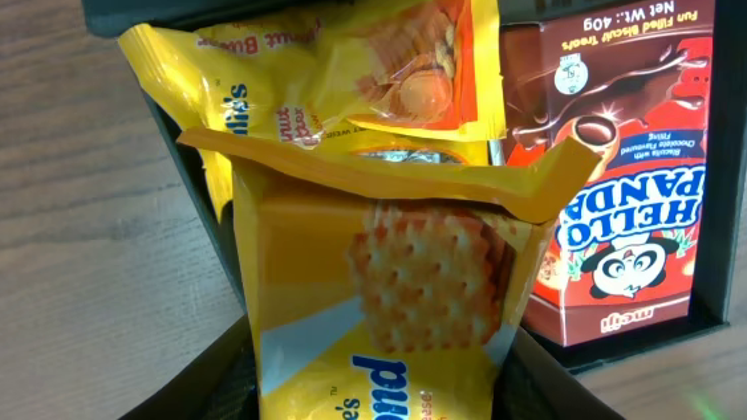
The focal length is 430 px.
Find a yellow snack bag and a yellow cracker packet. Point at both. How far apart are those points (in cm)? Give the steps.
Yellow snack bag: at (308, 74), depth ≈ 12.8 cm
Yellow cracker packet: at (390, 249), depth ≈ 6.4 cm
Difference in the image plane ≈ 4.7 cm
Depth difference = 12.8 - 6.4 = 6.4 cm
Total distance = sqrt(difference in the image plane^2 + depth difference^2) = sqrt(4.7^2 + 6.4^2) = 7.9 cm
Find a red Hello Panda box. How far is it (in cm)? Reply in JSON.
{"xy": [605, 68], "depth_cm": 14.3}
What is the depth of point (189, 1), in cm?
10.9
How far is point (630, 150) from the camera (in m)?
0.154
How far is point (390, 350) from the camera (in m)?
0.069
